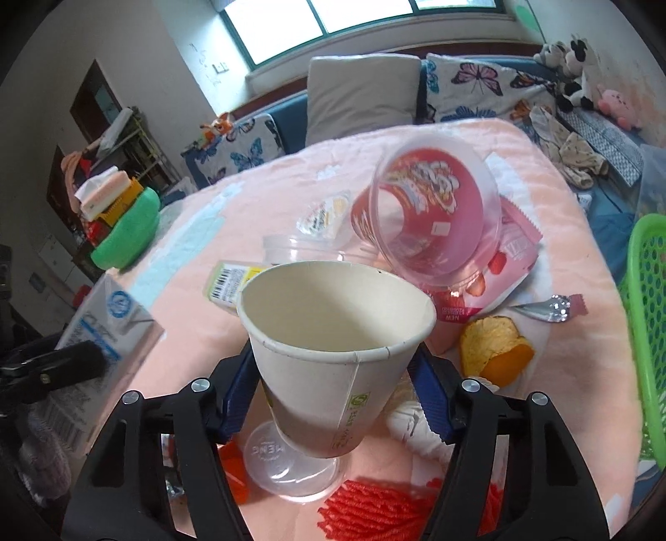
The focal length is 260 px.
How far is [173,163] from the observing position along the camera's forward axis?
1.583 m

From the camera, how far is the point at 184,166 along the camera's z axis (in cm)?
157.6

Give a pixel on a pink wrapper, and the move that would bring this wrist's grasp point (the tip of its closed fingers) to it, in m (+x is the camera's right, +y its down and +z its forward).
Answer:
(512, 254), offset (0.115, -0.046, 0.010)

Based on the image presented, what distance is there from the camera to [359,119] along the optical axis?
91.4 centimetres

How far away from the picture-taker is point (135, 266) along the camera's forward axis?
1.676 ft

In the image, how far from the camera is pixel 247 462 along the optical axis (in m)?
0.117

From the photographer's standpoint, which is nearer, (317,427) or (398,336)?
(317,427)

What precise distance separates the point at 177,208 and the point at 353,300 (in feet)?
2.429

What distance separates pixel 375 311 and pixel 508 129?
0.399 metres

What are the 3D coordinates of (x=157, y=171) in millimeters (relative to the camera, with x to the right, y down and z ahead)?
(-1458, -798, 1621)

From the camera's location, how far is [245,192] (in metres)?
0.474

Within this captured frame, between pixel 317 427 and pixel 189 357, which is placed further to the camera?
pixel 189 357

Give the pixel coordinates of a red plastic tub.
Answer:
[433,212]

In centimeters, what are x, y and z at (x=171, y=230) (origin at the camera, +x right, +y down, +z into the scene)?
(-40.7, -9.4, 54.0)

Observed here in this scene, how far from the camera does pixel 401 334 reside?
108 mm

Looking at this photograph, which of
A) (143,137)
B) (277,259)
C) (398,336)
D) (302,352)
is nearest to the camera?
(302,352)

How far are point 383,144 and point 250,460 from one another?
0.444 meters

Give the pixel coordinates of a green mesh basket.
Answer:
[649,333]

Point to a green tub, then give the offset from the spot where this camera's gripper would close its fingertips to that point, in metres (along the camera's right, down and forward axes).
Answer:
(129, 233), offset (-0.489, -0.120, 0.332)

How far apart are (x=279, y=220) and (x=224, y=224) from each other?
135 millimetres

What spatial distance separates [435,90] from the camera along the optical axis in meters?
0.791

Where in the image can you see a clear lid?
[287, 466]

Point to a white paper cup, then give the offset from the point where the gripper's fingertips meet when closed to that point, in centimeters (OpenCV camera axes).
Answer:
(333, 346), offset (-0.2, 0.2, -0.5)
